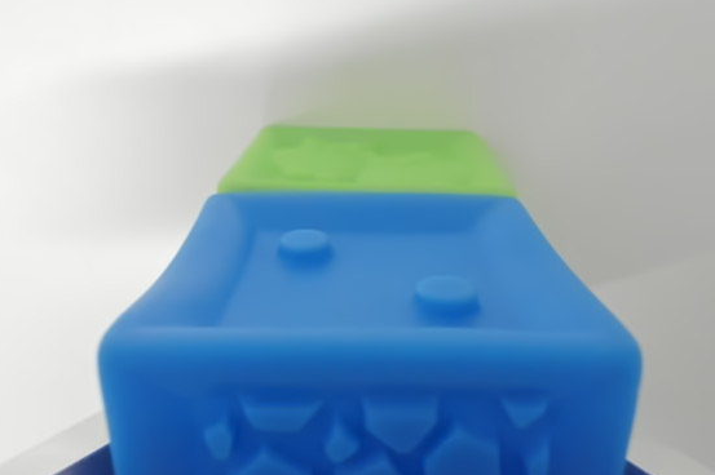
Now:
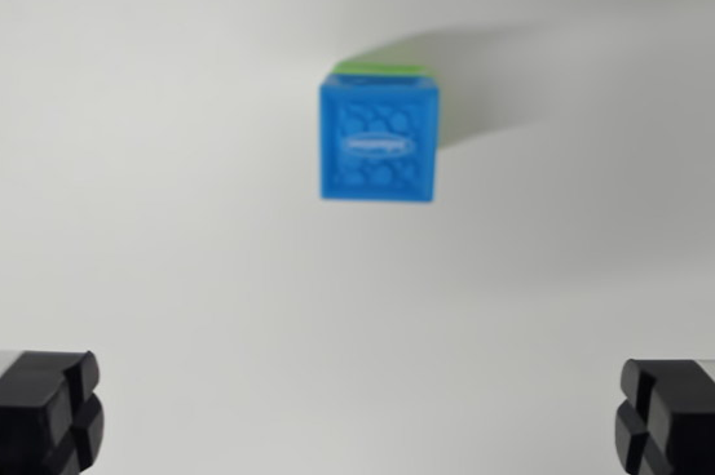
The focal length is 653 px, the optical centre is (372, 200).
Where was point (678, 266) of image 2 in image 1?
out of view
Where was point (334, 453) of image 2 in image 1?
out of view
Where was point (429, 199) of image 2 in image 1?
out of view
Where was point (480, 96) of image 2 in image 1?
[602, 196]
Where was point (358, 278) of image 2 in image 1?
out of view
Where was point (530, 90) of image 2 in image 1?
out of view
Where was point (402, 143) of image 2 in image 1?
out of view
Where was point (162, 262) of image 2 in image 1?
out of view
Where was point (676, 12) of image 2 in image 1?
out of view
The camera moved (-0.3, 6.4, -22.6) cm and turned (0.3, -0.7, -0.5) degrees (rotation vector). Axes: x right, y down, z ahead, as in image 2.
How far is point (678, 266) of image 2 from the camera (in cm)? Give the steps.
Same point in image 1: out of view, so can't triangulate
Estimated depth ≈ 42.6 cm
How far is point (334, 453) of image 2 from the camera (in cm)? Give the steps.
Same point in image 1: out of view, so can't triangulate
Estimated depth ≈ 47.2 cm
